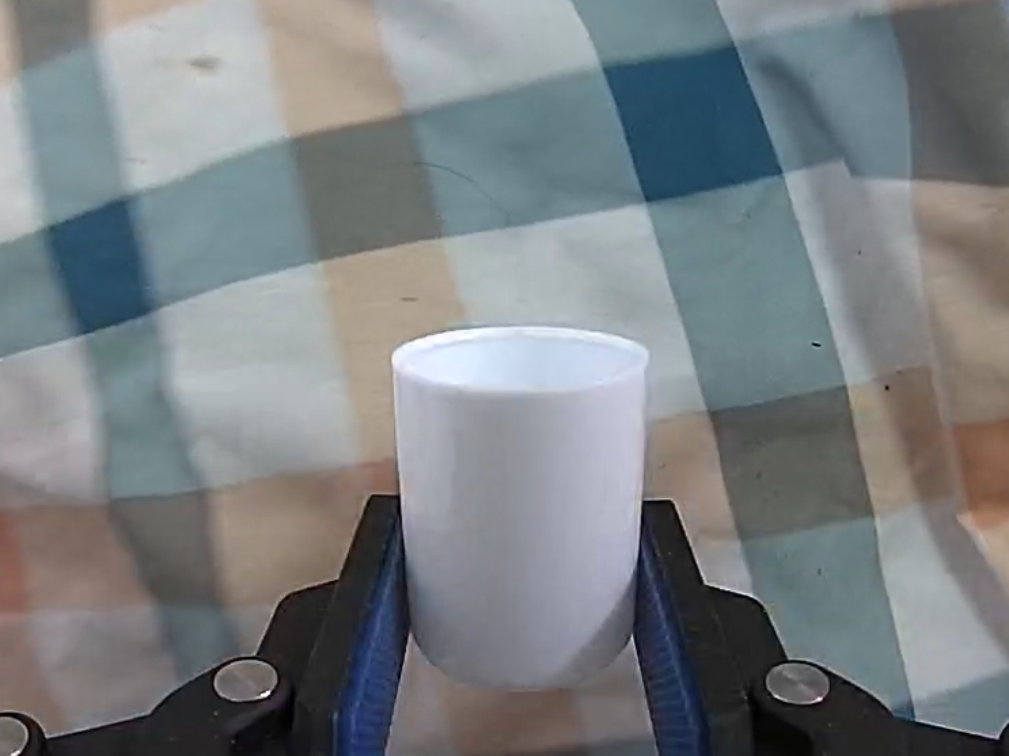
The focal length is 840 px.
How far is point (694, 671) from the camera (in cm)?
7.7
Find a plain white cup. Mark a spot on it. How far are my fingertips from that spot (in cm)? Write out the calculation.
Where the fingertips would meet: pixel (523, 537), depth ≈ 12.9 cm
Plain white cup: pixel (520, 429), depth ≈ 9.2 cm
Ahead = object depth − fingertip depth = 9.2 − 12.9 = -3.7 cm
Right of the fingertips ≈ -0.1 cm
Down from the fingertips ≈ -2.3 cm
Total distance = √(ahead² + right² + down²) = √((-3.7)² + (-0.1)² + (-2.3)²) = 4.4 cm
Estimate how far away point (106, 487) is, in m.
0.191
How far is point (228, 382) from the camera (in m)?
0.185
